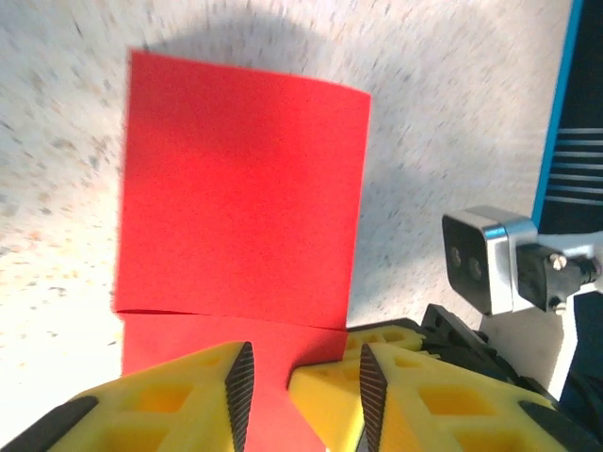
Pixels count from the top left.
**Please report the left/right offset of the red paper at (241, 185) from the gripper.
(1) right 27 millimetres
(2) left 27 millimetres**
(2) left 27 millimetres

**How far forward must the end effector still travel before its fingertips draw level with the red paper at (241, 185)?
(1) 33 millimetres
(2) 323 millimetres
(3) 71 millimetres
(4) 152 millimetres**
(3) 71 millimetres

